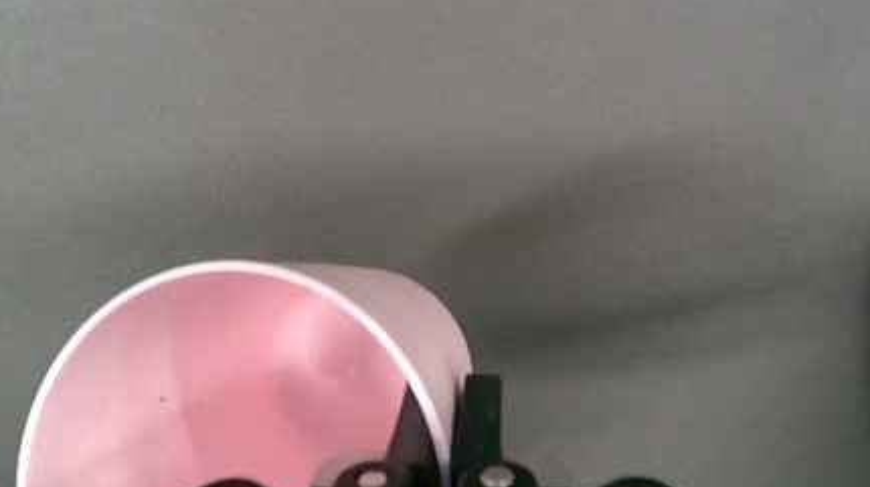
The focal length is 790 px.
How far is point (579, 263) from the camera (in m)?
0.25
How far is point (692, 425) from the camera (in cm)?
26.9
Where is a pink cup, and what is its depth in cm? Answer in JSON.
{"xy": [266, 374], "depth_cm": 19.4}
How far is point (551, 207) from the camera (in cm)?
25.0
